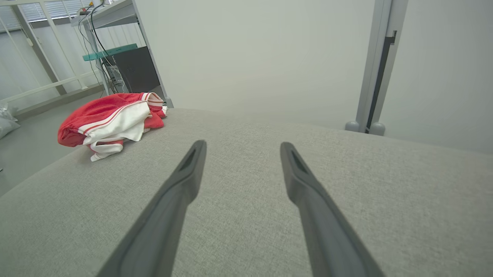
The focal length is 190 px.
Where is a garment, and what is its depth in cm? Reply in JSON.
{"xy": [109, 119], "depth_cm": 38.6}
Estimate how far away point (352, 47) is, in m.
0.504
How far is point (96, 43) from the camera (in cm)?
154.0
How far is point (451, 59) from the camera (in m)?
0.414
